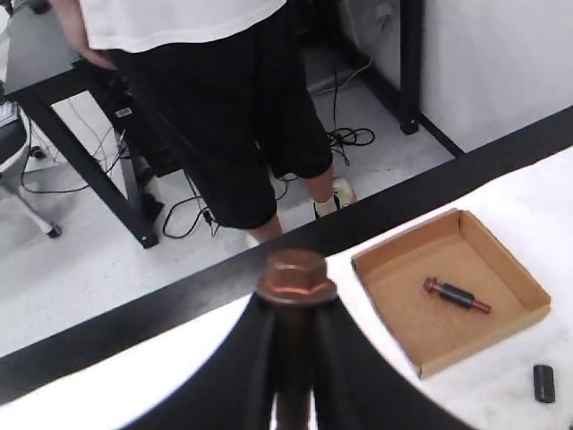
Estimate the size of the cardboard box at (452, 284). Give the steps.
Physical span ≈ 16.3 cm
Endpoints: (382, 320), (512, 255)
Span in the image = √((512 − 382)² + (320 − 255)²) = 145 px
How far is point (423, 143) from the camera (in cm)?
172.2
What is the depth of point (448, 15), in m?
1.31
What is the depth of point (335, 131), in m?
1.89
